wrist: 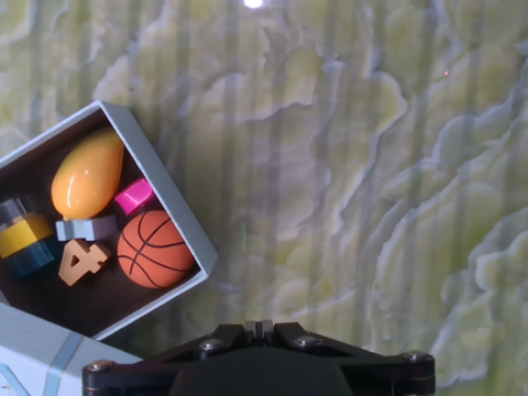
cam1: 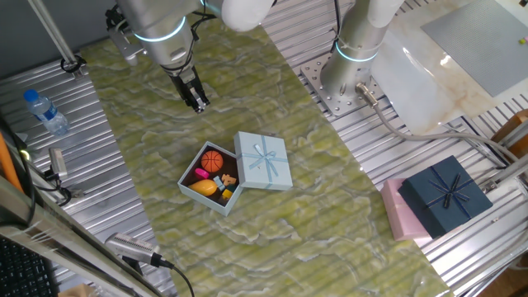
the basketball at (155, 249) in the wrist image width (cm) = 5
